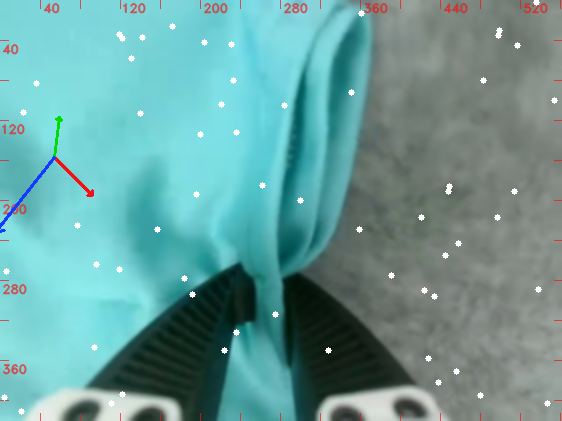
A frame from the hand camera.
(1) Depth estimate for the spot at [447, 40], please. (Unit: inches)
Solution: Approx. 4.8 inches
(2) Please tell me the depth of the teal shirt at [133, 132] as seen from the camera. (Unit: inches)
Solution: Approx. 4.8 inches
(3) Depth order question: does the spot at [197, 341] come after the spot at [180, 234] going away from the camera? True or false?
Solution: False
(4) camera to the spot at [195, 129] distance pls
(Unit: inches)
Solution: Approx. 4.8 inches
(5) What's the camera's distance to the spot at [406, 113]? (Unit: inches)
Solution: Approx. 5.0 inches
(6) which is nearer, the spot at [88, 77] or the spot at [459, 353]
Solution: The spot at [88, 77]
